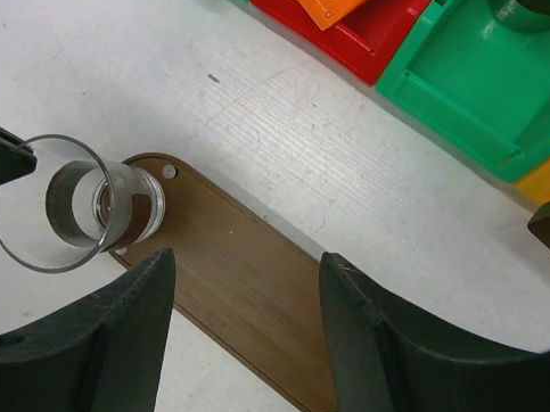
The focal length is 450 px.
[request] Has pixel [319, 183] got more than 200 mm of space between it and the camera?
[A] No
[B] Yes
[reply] B
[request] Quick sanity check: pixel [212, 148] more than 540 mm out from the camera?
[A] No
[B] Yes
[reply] A
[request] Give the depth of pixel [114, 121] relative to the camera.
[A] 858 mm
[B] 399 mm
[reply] B
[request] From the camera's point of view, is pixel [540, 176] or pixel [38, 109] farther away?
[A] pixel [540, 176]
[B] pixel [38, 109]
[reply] B
